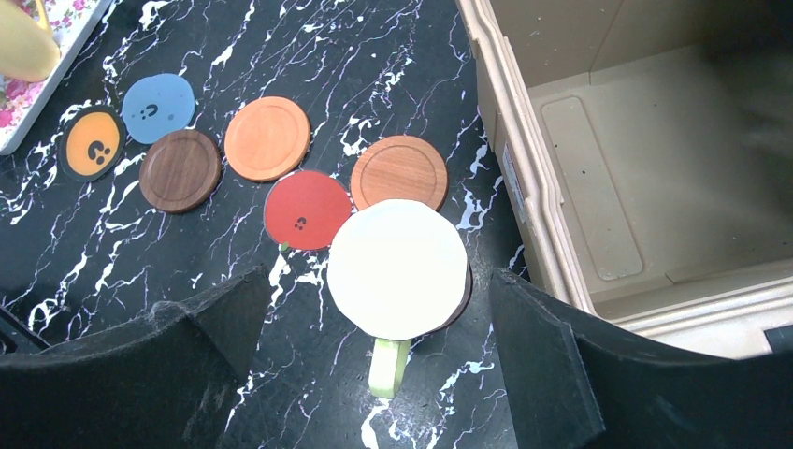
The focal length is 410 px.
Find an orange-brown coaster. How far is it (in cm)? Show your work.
Location: (268, 133)
Edges: (235, 170), (299, 106)
Size in the image = sqrt((299 - 235)^2 + (170 - 106)^2) = 91 px
Real size: about 9.0 cm
Depth = focal length * real size / size in the image = 410 * 9.0 / 91 = 40.5 cm
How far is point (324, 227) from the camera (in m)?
0.375
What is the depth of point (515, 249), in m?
0.345
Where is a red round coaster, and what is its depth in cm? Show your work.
Location: (309, 206)
Edges: (281, 243), (328, 177)
Size in the image = sqrt((328 - 281)^2 + (243 - 177)^2) = 81 px
Real size: about 7.6 cm
Depth = focal length * real size / size in the image = 410 * 7.6 / 81 = 38.5 cm
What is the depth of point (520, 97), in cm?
19.1
